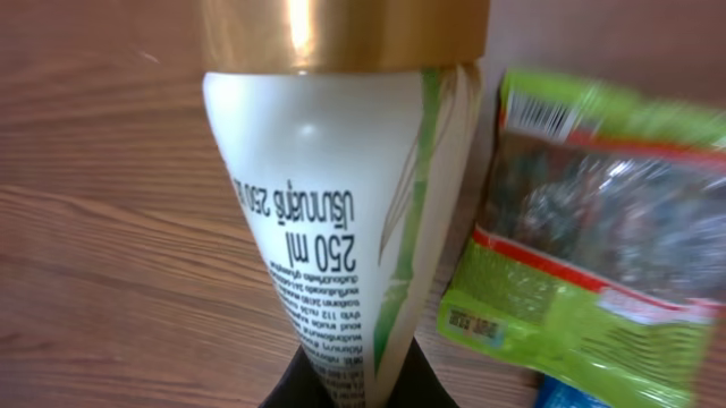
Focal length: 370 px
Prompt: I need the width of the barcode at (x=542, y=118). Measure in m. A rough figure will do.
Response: 0.02 m

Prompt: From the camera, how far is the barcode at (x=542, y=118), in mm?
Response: 222 mm

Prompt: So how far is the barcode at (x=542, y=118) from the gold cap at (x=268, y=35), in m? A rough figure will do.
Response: 0.21 m

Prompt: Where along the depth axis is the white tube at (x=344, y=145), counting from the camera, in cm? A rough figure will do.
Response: 5 cm

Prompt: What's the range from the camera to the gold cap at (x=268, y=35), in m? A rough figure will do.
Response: 0.05 m

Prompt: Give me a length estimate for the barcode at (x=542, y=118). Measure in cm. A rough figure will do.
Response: 4 cm

